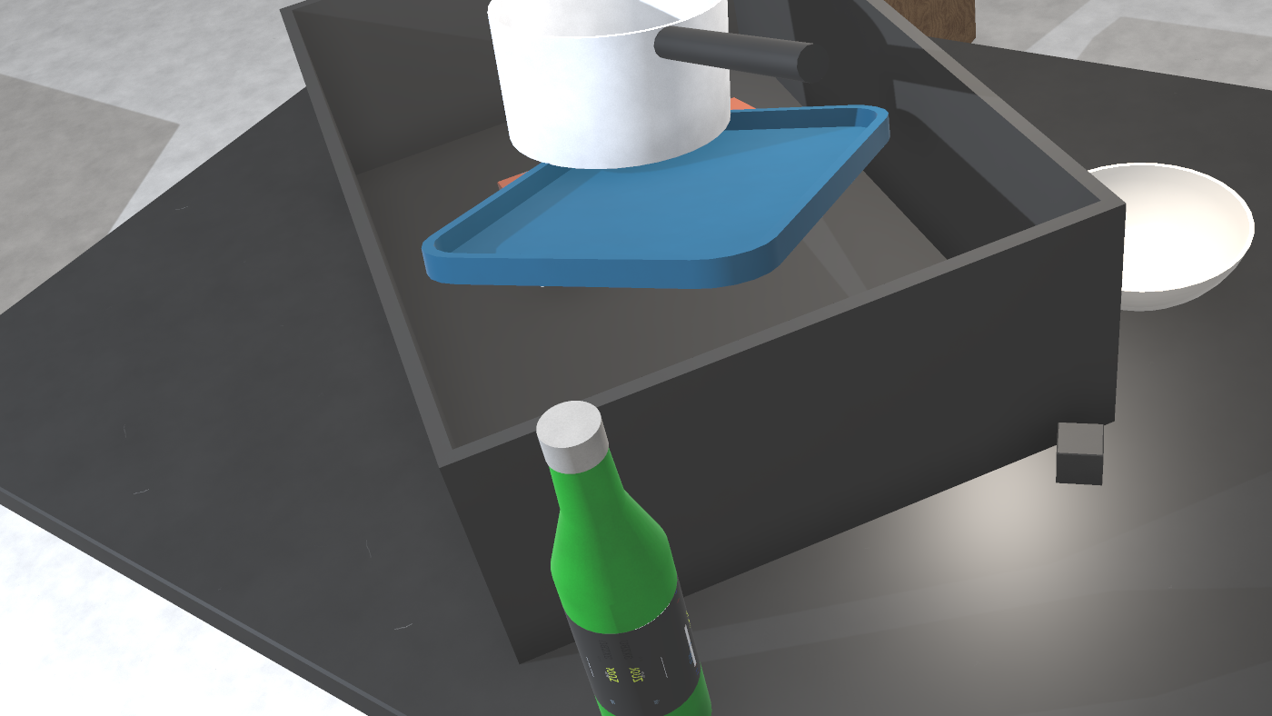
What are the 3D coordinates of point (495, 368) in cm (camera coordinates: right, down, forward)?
(-10.3, 0.8, 102.1)

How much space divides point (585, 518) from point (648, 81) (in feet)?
1.271

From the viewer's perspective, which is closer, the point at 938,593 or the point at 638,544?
the point at 638,544

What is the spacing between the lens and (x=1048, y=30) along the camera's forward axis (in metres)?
2.562

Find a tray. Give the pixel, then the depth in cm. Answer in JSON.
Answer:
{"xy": [667, 209], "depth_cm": 88.4}

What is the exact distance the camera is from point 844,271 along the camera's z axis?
3.374 feet

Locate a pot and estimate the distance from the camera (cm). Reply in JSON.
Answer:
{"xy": [627, 76], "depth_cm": 92.5}

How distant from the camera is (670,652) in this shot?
0.702m

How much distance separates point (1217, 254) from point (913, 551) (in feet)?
1.045

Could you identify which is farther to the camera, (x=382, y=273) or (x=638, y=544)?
(x=382, y=273)

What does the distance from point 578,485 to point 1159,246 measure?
21.49 inches

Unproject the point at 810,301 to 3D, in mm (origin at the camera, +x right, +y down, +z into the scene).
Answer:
(127, -41, 1010)

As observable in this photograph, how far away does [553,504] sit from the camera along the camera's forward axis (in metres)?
0.752

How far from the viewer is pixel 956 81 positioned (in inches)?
35.06

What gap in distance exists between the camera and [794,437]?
0.784 metres

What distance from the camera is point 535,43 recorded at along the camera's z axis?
92.6 centimetres

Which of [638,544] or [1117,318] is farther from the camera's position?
[1117,318]

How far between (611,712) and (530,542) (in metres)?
0.102

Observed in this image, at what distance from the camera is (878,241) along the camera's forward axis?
1.047 m
